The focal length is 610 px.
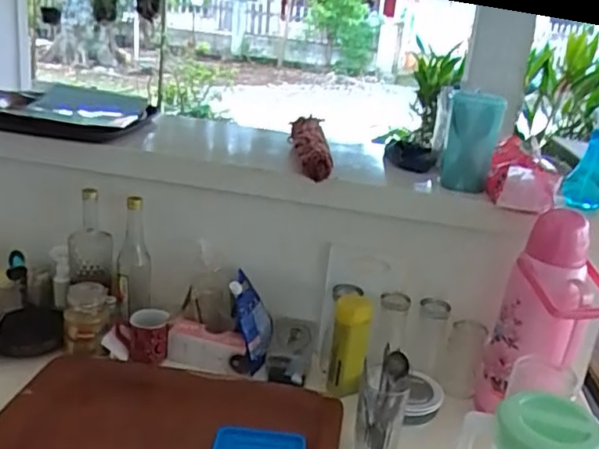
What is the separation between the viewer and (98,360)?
1.10 metres

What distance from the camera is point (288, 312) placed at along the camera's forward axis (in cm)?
120.2

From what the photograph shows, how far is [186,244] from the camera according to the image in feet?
3.95

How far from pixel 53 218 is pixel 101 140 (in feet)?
0.56

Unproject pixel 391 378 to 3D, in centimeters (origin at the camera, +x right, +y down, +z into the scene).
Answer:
(14.2, 24.0, 93.0)

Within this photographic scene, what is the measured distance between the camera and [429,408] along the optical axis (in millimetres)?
1013

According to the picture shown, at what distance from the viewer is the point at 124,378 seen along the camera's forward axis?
1067 mm

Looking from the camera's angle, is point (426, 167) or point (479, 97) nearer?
point (479, 97)

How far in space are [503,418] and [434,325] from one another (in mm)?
418

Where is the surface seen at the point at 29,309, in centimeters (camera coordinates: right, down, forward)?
(-52.6, 16.6, 122.0)

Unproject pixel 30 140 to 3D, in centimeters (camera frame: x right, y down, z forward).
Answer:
(-46.9, -14.7, 109.2)

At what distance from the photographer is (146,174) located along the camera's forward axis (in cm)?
113.5

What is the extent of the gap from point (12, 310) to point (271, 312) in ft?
1.64

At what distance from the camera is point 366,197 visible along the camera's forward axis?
110.9 centimetres

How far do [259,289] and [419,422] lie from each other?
39.6cm

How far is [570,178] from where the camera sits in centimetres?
105.9

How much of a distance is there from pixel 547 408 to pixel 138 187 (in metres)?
0.81

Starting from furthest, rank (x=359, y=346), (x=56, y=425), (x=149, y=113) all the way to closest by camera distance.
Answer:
(x=149, y=113)
(x=359, y=346)
(x=56, y=425)

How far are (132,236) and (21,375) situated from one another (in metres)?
0.30

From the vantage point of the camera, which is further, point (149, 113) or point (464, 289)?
point (149, 113)

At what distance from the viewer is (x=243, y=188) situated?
1.11m

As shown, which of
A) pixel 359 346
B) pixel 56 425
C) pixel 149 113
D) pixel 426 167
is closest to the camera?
pixel 56 425
